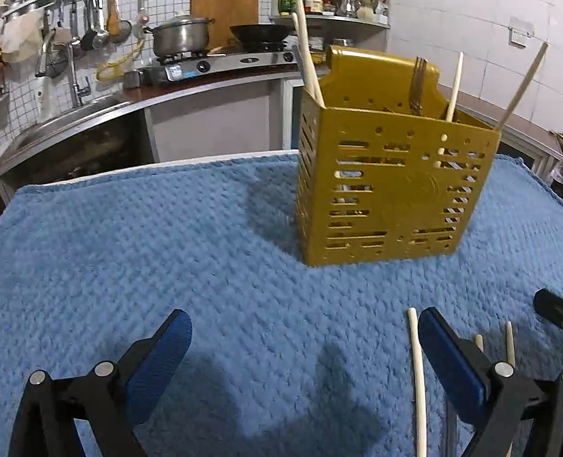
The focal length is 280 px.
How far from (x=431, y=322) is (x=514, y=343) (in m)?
0.155

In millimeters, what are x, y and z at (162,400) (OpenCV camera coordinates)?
(-75, 104, 135)

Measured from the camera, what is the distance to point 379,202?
18.7 cm

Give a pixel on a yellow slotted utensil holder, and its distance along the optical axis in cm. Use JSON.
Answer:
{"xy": [393, 182], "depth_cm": 17.7}

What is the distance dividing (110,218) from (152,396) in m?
0.258

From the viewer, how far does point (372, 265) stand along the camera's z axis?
222mm

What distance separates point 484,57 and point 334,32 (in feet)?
3.374

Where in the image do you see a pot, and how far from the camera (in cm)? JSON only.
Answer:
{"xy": [180, 34], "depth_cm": 82.4}

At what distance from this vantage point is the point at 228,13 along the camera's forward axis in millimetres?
1160

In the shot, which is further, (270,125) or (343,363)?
(270,125)

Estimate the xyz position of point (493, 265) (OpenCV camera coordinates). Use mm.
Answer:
(213, 37, 218)

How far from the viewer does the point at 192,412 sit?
0.429ft

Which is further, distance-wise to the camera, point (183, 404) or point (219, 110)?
point (219, 110)

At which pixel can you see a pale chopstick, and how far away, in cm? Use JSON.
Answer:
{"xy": [420, 405], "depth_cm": 12.6}

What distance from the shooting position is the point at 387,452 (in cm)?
10.9

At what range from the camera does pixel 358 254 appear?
0.218 meters

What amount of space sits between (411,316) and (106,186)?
1.265 feet

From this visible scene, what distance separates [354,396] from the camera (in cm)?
13.9

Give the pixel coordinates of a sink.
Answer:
(66, 115)

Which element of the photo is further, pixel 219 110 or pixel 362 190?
pixel 219 110

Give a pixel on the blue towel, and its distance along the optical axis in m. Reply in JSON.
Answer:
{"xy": [169, 263], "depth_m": 0.222}

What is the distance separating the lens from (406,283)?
0.206 meters
